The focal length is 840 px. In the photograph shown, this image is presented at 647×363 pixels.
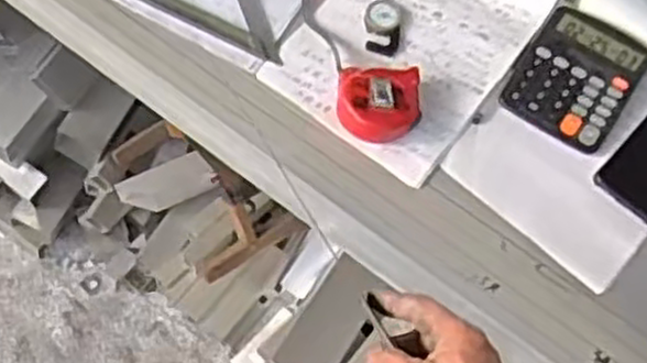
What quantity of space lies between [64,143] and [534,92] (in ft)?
2.482

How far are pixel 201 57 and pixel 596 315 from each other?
49.7 centimetres

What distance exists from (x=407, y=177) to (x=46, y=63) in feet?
2.266

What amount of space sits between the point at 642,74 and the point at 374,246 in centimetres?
38.7

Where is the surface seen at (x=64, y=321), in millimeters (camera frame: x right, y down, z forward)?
(-440, 239, 1380)

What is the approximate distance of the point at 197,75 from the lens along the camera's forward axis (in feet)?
3.150

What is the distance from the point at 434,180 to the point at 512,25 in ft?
0.798

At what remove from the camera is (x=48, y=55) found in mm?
1298

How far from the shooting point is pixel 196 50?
95.6 centimetres

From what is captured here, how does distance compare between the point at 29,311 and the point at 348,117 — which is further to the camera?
the point at 29,311

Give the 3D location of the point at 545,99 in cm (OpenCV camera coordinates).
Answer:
(24.5, -9.3, 99.3)

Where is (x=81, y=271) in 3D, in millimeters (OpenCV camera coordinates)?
(-421, 157, 1420)

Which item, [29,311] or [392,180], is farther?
[29,311]

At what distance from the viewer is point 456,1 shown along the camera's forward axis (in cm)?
105.5

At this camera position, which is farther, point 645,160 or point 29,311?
point 29,311

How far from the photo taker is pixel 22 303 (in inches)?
54.17

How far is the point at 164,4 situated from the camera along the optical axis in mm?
963

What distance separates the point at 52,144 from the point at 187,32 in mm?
522

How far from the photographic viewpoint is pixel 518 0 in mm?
1067

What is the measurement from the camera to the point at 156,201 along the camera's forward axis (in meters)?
1.354

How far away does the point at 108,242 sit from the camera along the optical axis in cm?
143.3
